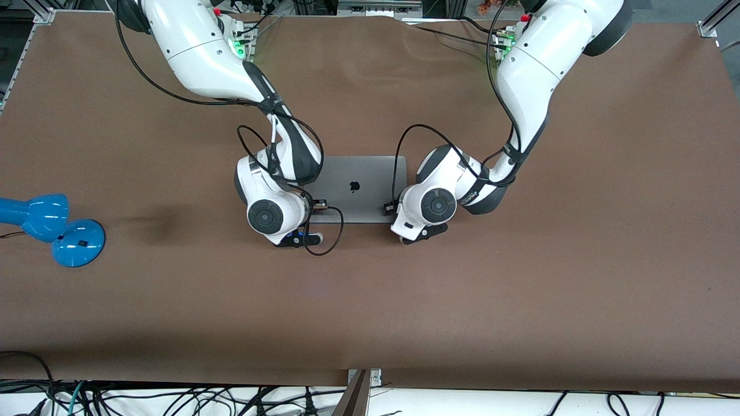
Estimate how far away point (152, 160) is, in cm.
115.4
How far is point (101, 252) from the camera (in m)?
1.064
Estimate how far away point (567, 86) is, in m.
1.237
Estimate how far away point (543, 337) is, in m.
0.993
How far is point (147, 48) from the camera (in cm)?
129.0
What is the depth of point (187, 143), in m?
1.179
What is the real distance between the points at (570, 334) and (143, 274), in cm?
116.9
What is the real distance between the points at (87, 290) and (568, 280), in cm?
132.1
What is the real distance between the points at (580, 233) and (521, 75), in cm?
62.0
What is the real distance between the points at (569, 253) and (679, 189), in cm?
40.7
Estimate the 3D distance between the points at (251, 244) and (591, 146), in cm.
107.2
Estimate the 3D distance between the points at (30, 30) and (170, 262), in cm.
104.4
